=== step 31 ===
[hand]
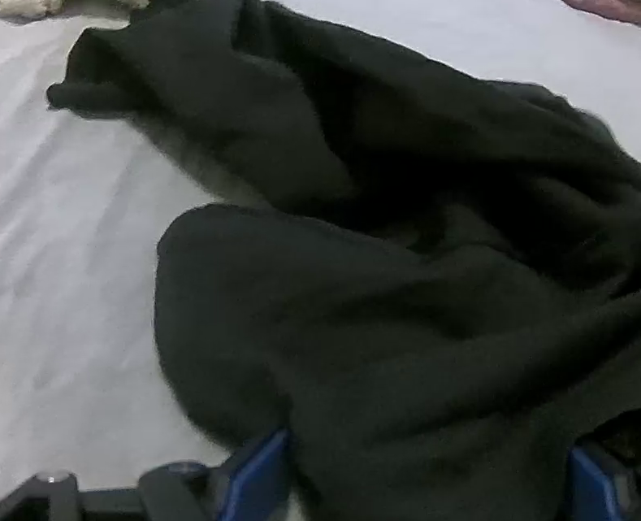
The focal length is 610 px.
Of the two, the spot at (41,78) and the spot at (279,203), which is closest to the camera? spot at (279,203)
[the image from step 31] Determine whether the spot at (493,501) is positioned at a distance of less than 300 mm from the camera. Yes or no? Yes
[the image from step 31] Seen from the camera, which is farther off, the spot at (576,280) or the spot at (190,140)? spot at (190,140)
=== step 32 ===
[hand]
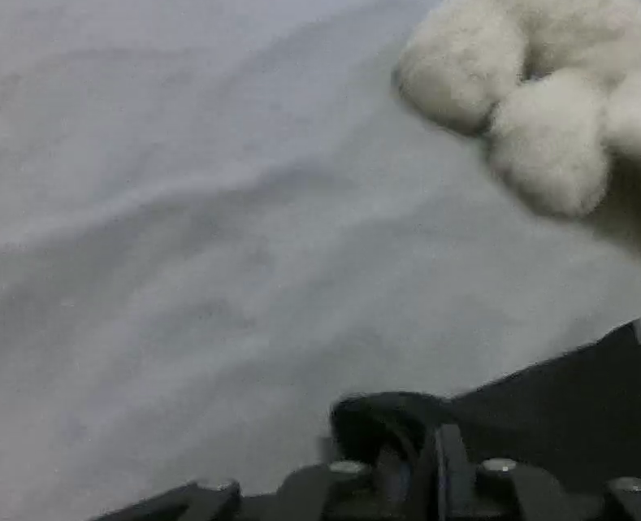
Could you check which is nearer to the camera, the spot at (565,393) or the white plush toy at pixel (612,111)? spot at (565,393)
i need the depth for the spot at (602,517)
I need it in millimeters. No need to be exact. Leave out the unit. 82
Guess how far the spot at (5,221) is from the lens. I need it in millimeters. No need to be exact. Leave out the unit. 202
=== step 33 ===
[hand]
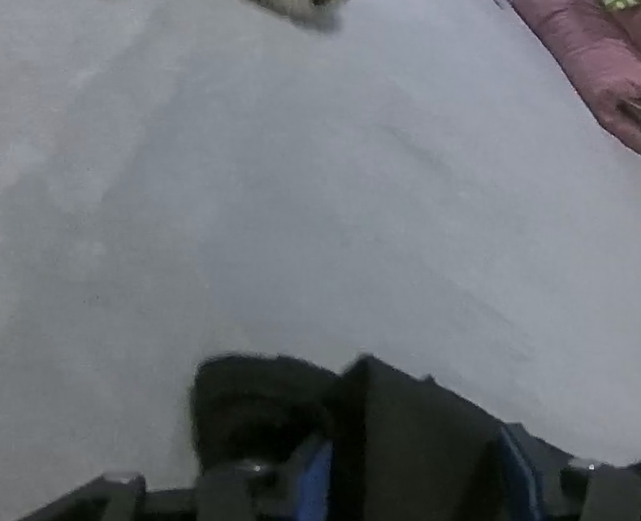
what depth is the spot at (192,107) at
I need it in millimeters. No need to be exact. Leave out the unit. 268
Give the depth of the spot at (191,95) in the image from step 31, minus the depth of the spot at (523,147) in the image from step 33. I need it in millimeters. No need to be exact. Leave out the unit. -252
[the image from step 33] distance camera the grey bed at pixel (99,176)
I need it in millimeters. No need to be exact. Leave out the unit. 206
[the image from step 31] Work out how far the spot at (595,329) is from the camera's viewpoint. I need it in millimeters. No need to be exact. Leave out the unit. 133
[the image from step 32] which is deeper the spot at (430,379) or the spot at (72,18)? spot at (72,18)
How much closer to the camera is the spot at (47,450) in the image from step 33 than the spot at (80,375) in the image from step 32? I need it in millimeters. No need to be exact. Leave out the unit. 37
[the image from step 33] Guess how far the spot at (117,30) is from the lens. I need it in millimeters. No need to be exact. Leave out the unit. 279
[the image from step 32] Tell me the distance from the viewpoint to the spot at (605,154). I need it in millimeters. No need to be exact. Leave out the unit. 277
